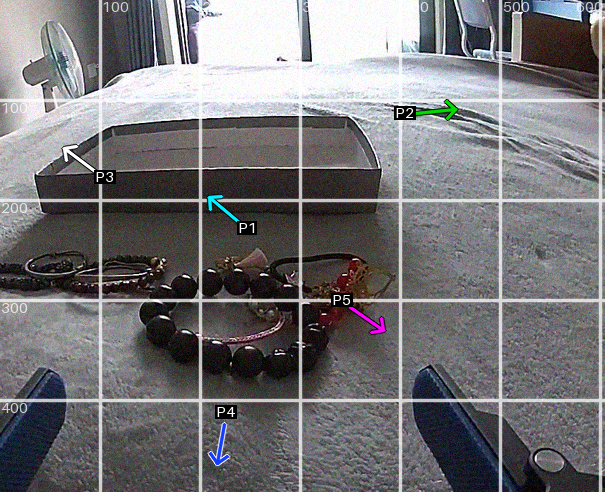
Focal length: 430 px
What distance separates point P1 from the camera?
about 13.0 in
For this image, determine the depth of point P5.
about 8.5 in
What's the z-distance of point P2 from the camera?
about 26.2 in
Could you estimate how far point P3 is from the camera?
about 21.0 in
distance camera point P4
about 5.4 in
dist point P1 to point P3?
about 13.7 in
